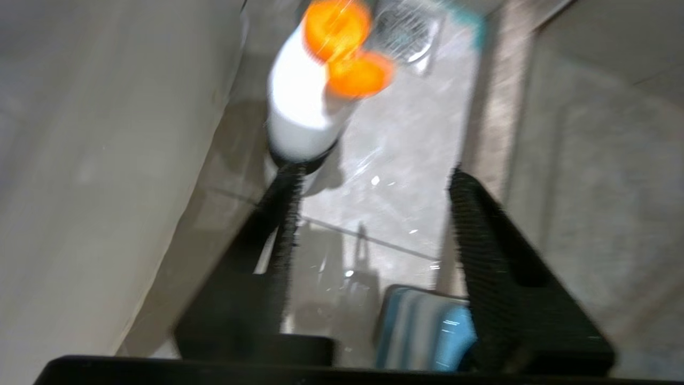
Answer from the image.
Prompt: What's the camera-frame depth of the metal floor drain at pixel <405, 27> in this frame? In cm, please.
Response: about 49.1 cm

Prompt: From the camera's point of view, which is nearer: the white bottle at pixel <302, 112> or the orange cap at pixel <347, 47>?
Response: the orange cap

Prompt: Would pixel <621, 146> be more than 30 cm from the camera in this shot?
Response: yep

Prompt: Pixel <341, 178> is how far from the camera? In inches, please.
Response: about 17.0 in

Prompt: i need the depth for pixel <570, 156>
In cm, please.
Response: about 49.2 cm

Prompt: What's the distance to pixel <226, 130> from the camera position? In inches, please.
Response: about 16.3 in

